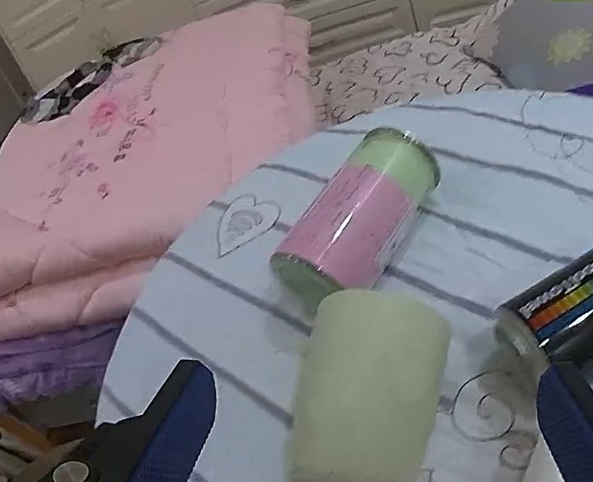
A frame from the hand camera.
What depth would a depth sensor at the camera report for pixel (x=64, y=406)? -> 1.22 metres.
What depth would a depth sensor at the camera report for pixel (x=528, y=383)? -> 0.27 metres.
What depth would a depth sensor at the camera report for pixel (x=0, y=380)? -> 1.03 metres.
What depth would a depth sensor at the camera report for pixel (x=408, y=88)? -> 1.30 metres.
